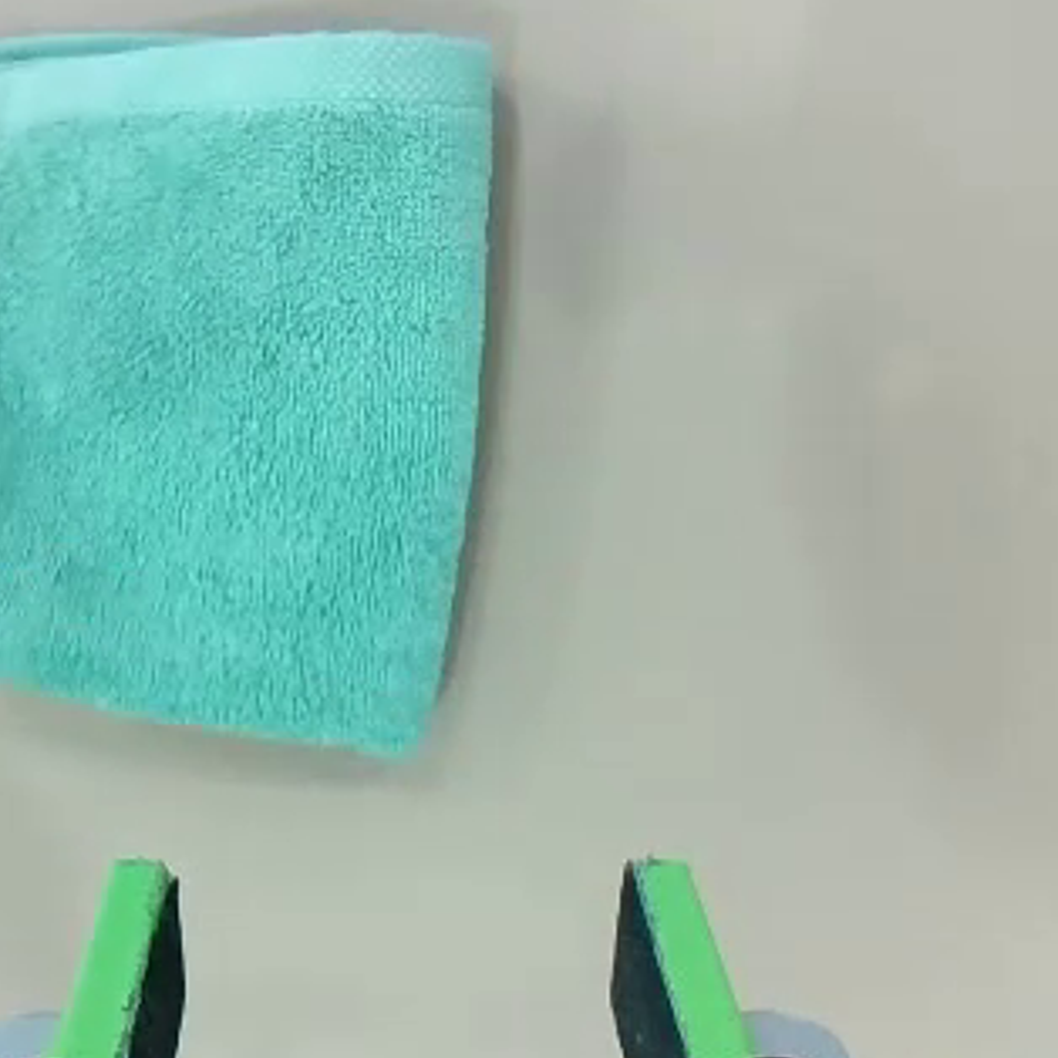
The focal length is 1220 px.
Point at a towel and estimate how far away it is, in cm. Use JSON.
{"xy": [200, 429], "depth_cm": 32.3}
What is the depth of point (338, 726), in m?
0.317
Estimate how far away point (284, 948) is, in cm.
36.3
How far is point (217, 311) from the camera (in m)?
0.311
